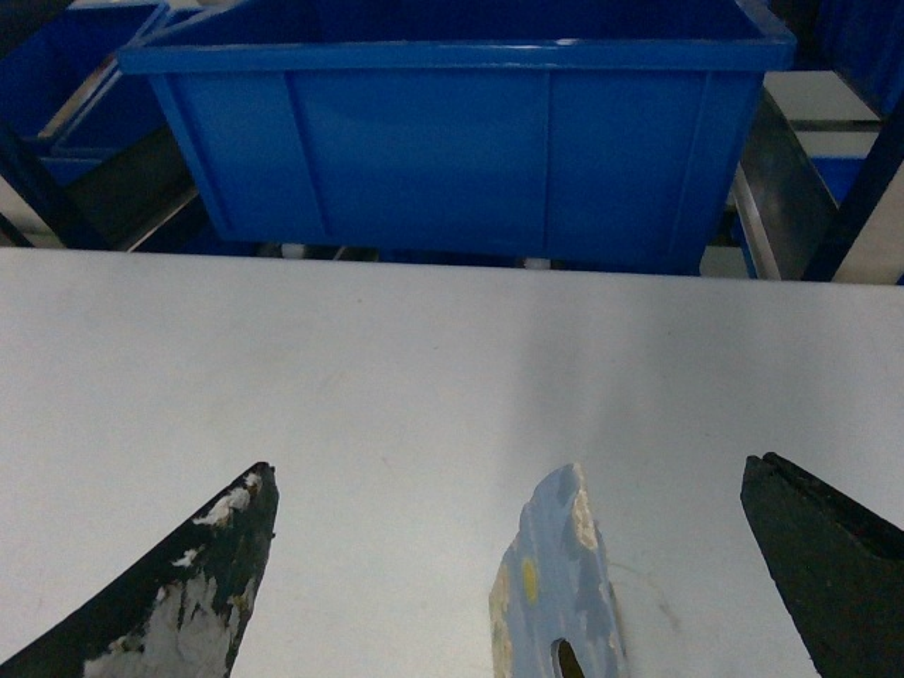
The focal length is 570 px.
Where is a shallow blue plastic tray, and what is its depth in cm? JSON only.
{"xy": [523, 127], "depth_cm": 37.7}
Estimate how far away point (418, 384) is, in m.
0.345
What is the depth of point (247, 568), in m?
0.086
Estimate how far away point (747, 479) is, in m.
0.102
